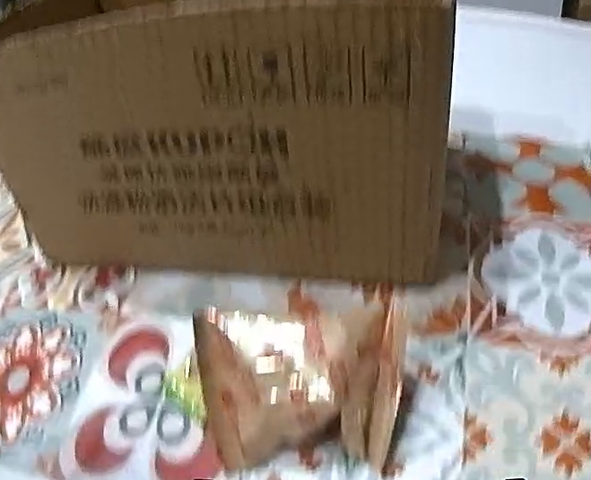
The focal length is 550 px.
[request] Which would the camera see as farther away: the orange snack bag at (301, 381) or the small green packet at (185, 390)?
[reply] the small green packet
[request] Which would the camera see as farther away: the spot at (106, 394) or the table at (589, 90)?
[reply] the table at (589, 90)
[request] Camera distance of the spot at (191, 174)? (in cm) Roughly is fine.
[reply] approx. 25 centimeters
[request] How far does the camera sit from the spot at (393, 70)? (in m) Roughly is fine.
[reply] approx. 0.19 meters
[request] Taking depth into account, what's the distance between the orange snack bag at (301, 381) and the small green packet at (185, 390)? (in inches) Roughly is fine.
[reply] approx. 3 inches
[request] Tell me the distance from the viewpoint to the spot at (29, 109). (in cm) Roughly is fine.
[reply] approx. 24 centimeters
